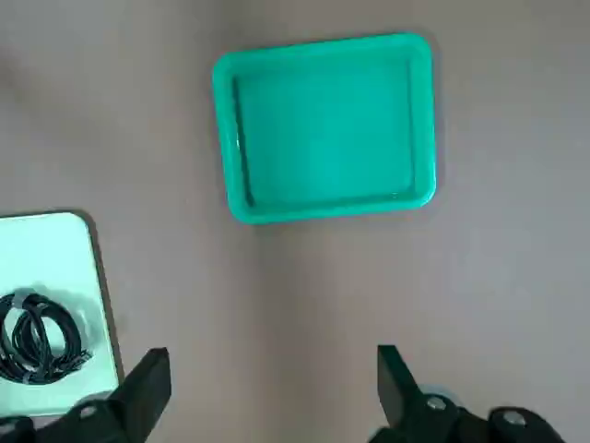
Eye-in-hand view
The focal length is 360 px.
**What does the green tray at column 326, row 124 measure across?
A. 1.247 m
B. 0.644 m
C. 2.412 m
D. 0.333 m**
D. 0.333 m

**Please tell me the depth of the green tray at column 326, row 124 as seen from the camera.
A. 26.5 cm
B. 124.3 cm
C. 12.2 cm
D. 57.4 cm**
D. 57.4 cm

